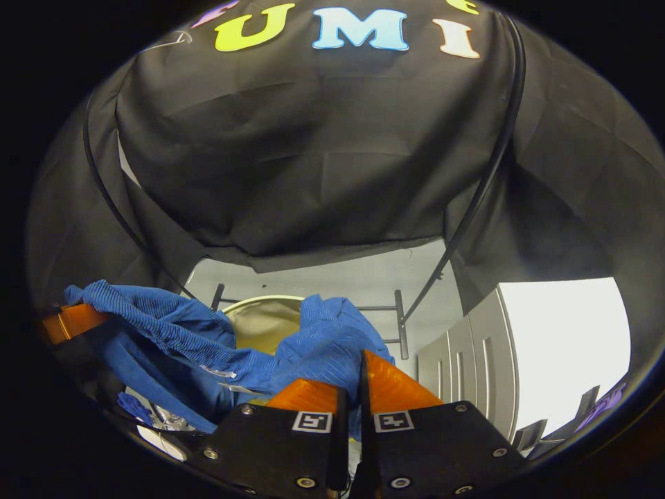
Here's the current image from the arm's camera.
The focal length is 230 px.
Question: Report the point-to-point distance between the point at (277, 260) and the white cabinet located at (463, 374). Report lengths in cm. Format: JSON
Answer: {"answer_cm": 92.1}

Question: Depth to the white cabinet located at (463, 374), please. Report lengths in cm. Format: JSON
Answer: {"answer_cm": 33.9}

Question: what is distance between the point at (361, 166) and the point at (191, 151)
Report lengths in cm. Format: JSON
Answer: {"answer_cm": 65.2}

